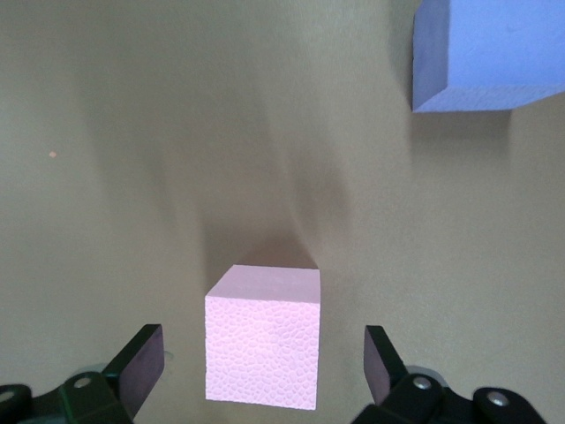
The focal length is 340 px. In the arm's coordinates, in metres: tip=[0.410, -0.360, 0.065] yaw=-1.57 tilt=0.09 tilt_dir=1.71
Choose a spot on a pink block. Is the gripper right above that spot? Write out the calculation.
Pink block: at (261, 308)
Going straight down, the gripper lands at: (264, 342)
Offset right in the picture ≈ -0.001 m
Offset up in the picture ≈ 0.018 m
Picture right, in the arm's axes = (cos(yaw), sin(yaw)) = (cos(-1.57), sin(-1.57)) = (0.001, -1.000)
Picture up, in the arm's axes = (-sin(yaw), cos(yaw)) = (1.000, 0.001)
Move = offset right × picture right + offset up × picture up = -0.001 × (0.001, -1.000) + 0.018 × (1.000, 0.001) = (0.018, 0.001) m
Target = tip + move = (0.410, -0.360) + (0.018, 0.001) = (0.428, -0.359) m
Distance to move = √(0.018² + 0.001²) = 0.018 m
Lined up (within 0.02 m)? 0.018 < 0.02, so yes
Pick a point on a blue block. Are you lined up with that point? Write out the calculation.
Blue block: at (489, 55)
Going straight down, the gripper lands at: (264, 342)
Offset right in the picture ≈ 0.104 m
Offset up in the picture ≈ 0.133 m
Picture right, in the arm's axes = (cos(yaw), sin(yaw)) = (cos(-1.57), sin(-1.57)) = (0.001, -1.000)
Picture up, in the arm's axes = (-sin(yaw), cos(yaw)) = (1.000, 0.001)
Move = offset right × picture right + offset up × picture up = 0.104 × (0.001, -1.000) + 0.133 × (1.000, 0.001) = (0.133, -0.104) m
Target = tip + move = (0.410, -0.360) + (0.133, -0.104) = (0.543, -0.464) m
Distance to move = √(0.133² + (-0.104)²) = 0.169 m
Lined up (within 0.02 m)? 0.169 ≥ 0.02, so no
